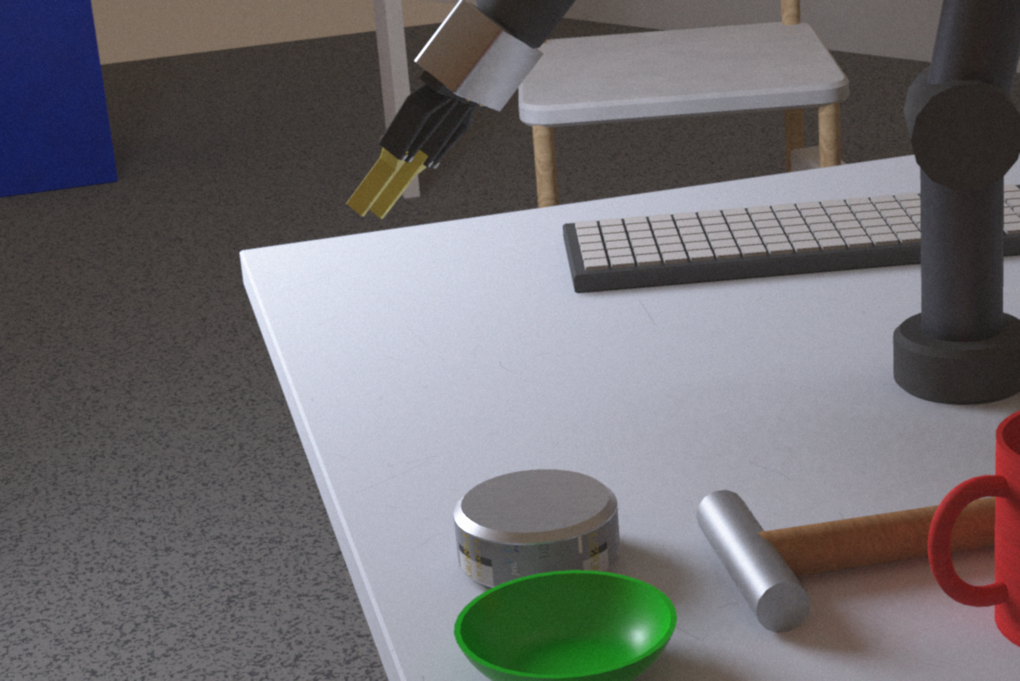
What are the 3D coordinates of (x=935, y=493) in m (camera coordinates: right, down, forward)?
(0.231, 0.083, 1.110)

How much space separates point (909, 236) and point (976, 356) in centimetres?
28.1

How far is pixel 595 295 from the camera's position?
1457mm

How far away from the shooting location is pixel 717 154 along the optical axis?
4.12 metres

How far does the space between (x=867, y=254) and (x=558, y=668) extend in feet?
1.96

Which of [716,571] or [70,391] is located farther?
[70,391]

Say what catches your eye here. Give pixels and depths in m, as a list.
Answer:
- keyboard (755, 242): 1.489 m
- mug (1005, 534): 0.941 m

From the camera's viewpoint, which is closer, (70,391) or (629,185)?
(70,391)

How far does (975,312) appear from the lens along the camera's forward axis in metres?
1.21

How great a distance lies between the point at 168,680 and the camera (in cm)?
226.9

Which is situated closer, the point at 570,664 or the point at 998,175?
the point at 570,664

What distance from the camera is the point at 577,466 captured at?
1.18 meters

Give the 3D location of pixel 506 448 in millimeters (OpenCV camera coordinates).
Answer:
(-2, 64, 1213)

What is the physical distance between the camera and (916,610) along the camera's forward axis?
98.9 centimetres

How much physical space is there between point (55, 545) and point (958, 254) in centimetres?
168.3

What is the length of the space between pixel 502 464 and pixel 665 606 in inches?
9.91

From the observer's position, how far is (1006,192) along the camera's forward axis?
5.099 feet

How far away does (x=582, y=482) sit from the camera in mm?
1074
